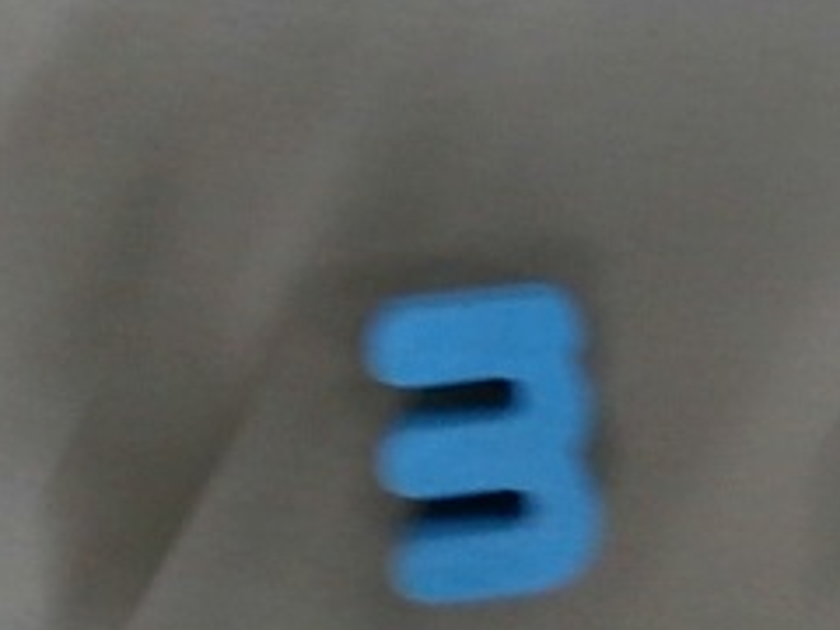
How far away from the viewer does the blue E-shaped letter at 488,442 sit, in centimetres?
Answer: I'd estimate 15.3 cm.
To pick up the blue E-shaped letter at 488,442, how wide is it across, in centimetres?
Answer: 2.4 cm wide.
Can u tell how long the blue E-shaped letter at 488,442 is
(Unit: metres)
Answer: Around 0.037 m, longest side.
